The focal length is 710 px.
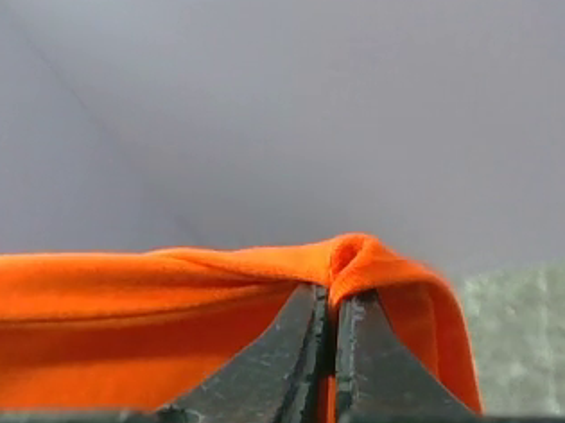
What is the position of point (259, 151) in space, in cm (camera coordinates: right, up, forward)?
(-3.3, 9.1, 107.7)

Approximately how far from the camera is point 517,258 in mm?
994

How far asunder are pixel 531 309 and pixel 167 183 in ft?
2.062

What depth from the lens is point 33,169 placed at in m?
1.081

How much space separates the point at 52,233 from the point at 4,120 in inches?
6.93

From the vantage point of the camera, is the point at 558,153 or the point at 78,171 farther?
the point at 78,171

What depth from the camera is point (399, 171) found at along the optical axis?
3.228 feet

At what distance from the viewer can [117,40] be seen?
3.459ft

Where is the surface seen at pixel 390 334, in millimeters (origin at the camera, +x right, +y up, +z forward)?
(16, -18, 105)

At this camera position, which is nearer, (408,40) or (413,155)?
(408,40)

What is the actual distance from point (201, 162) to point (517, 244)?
507 mm

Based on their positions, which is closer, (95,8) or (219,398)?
(219,398)

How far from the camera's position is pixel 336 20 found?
0.875 metres

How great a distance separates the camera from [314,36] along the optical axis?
90.5 centimetres

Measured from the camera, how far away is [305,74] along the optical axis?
3.113 feet

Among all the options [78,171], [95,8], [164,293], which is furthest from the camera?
[78,171]

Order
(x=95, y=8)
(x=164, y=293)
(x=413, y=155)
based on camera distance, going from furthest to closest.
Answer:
(x=95, y=8)
(x=413, y=155)
(x=164, y=293)

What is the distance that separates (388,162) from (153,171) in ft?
1.402

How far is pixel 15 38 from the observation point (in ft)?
3.600

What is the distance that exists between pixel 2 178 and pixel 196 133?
0.279 meters

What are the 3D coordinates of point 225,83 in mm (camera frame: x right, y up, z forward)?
(-80, 183, 1020)

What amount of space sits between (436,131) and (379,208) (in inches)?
6.90

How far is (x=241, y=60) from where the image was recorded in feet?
3.215
